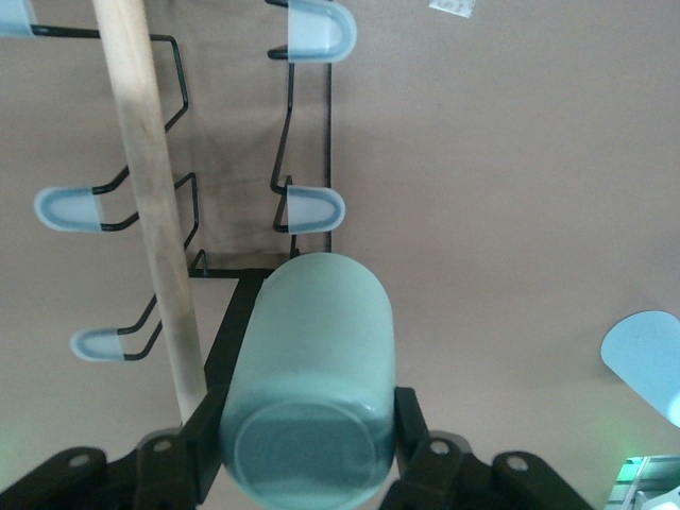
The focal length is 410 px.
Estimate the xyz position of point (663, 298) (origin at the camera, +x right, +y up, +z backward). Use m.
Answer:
(0.299, -0.039, -0.380)

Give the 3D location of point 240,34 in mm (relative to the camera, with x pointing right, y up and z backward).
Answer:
(-68, 149, -273)

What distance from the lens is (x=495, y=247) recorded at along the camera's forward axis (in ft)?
1.15

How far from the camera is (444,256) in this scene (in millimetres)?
353

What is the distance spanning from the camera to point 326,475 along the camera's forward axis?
13.2cm

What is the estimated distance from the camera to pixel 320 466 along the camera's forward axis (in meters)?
0.13

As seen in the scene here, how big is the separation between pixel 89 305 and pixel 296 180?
0.723ft

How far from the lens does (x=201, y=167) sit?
31.3cm

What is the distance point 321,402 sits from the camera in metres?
0.12

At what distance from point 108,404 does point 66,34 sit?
38.0 centimetres

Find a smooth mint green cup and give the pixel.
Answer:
(308, 388)

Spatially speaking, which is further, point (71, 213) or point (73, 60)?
point (73, 60)

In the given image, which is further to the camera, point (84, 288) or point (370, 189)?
point (84, 288)

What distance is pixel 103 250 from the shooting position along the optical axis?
340 mm

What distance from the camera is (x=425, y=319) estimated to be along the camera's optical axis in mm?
382

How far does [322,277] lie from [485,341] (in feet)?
0.89

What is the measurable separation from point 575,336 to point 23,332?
52.0cm

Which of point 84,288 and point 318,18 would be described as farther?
point 84,288
